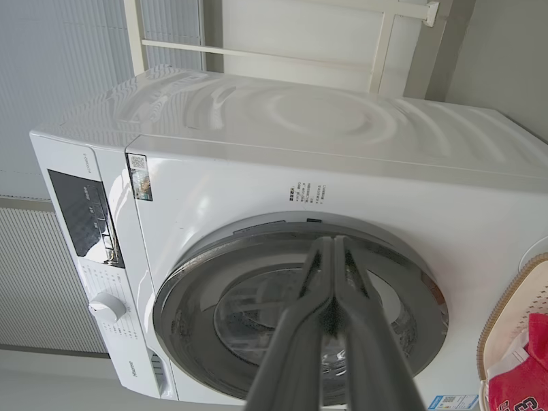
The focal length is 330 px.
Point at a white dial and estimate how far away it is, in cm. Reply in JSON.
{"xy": [107, 307], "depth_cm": 55.2}
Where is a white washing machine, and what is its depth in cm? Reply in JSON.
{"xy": [210, 168], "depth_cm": 41.7}
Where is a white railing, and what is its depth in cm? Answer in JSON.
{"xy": [388, 7], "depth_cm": 101.8}
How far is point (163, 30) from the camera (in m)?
1.104
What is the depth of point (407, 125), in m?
0.595
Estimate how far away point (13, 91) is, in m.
1.182
